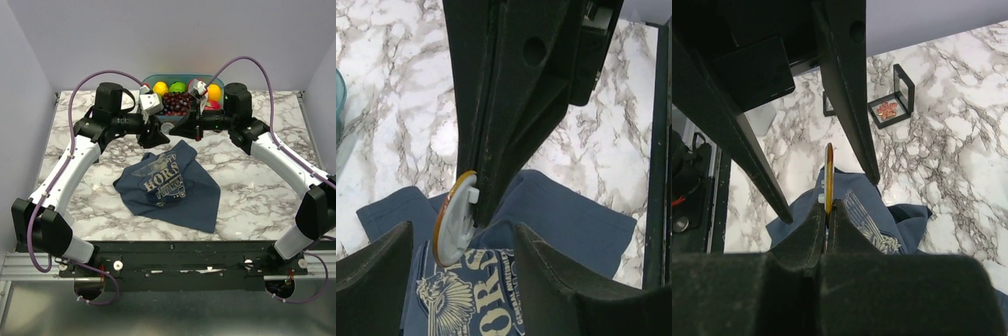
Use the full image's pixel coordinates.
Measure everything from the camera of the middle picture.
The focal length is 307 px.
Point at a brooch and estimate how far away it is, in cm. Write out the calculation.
Pixel: (455, 220)
Edges: (445, 266), (469, 170)
Span in the image = sqrt((469 - 445)^2 + (266 - 170)^2) = 99 px
True span: about 4.1 cm
Distance = focal length * true span / span in the image = 307 * 4.1 / 99 = 12.7 cm
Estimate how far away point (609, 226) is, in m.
0.448
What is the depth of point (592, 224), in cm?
44.9
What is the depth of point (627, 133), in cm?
52.1
